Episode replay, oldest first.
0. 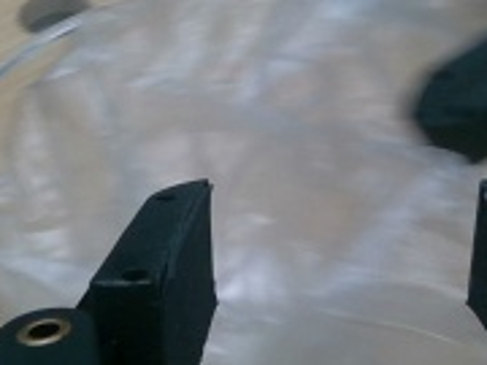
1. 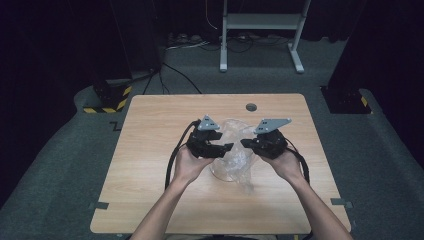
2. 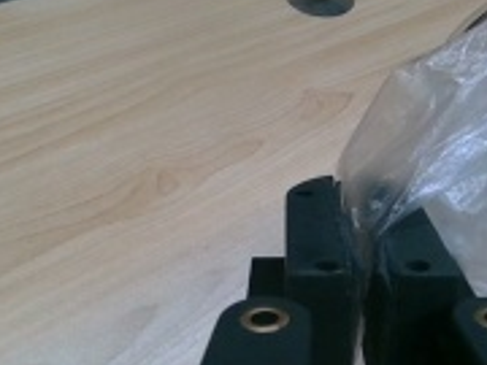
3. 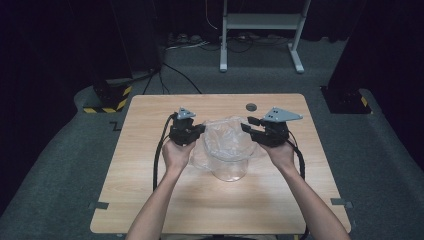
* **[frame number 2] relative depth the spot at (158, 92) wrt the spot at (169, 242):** 6.1 cm
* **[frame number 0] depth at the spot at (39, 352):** 6.5 cm
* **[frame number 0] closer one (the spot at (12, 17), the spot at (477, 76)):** the spot at (477, 76)
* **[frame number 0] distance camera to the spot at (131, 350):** 7.5 cm
